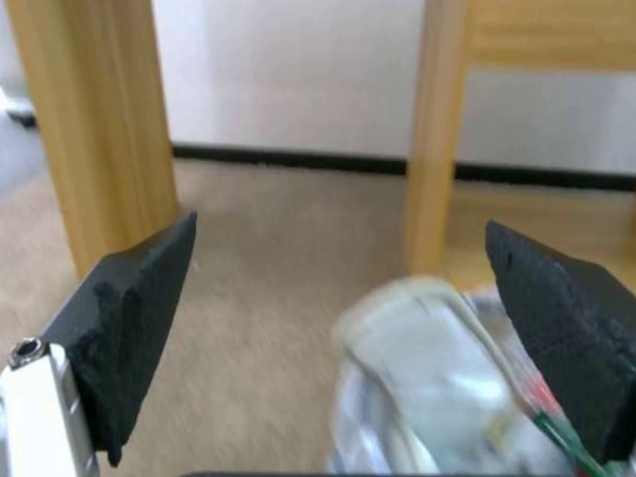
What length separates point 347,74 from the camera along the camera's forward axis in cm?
116.3

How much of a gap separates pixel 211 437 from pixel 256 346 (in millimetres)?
165

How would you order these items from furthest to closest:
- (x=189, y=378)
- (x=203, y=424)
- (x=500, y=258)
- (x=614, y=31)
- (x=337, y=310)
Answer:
(x=337, y=310) → (x=189, y=378) → (x=203, y=424) → (x=614, y=31) → (x=500, y=258)

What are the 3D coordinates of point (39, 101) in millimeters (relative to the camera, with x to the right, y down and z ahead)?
(-472, -174, 612)

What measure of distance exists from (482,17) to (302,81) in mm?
762

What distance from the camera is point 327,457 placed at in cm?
54.5

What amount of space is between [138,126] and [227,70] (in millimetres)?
398

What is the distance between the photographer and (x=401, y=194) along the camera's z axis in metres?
1.142

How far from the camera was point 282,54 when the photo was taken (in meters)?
1.160

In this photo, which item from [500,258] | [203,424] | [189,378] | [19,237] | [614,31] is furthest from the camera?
[19,237]

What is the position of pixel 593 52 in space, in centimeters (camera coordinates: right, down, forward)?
(36.6, -18.5, 49.1)

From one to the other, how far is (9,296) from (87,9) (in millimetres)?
515

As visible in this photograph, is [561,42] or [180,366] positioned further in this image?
[180,366]

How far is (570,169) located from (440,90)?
902 millimetres

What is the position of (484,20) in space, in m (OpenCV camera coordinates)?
(0.219, -0.216, 0.490)

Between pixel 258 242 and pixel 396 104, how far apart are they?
56.4 cm

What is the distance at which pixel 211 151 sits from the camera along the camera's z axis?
1.301 metres

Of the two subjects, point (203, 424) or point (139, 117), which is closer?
point (203, 424)

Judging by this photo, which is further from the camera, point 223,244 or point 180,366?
point 223,244

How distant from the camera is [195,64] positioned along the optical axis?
47.11 inches

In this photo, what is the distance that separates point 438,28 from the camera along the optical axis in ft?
2.010

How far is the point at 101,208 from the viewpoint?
0.767m

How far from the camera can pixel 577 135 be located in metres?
1.181
